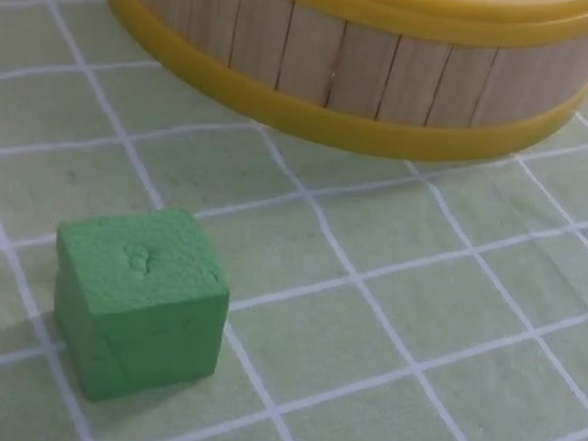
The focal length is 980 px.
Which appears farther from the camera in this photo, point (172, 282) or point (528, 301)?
point (528, 301)

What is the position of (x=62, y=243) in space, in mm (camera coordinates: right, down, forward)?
(-58, 6, 259)

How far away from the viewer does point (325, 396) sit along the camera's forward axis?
278mm

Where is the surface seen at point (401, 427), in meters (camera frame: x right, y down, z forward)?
(0.030, 0.059, 0.275)

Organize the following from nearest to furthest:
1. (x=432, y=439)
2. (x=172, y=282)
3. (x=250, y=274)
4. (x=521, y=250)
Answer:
(x=172, y=282)
(x=432, y=439)
(x=250, y=274)
(x=521, y=250)

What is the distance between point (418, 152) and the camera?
0.362m

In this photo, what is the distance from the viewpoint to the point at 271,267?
0.310 m

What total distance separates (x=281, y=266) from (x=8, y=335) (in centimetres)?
8.2

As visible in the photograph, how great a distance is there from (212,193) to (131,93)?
5.4 centimetres

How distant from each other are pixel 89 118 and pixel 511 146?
155 millimetres

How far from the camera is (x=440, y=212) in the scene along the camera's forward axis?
34.5cm

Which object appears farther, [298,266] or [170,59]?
[170,59]

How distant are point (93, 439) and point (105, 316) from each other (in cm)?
3.5

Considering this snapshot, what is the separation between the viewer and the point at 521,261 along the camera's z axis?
33.5 cm

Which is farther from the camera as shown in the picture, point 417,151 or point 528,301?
point 417,151

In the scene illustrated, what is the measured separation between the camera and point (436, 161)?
0.366 m

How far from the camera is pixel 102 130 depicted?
1.115 ft

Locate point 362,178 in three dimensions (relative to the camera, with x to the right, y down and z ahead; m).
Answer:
(0.024, -0.015, 0.350)

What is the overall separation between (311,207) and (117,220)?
8.5 cm

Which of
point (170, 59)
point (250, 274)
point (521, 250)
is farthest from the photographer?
point (170, 59)

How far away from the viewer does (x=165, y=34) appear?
364 millimetres

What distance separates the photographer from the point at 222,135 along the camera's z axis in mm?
351

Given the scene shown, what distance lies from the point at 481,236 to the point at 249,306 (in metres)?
0.092
